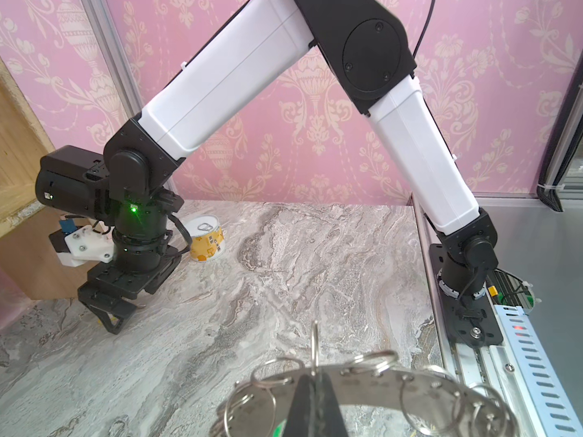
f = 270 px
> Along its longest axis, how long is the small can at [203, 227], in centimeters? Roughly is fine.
9 centimeters.
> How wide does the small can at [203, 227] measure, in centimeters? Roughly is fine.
6 centimeters.
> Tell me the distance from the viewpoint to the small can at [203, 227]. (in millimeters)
554 millimeters.
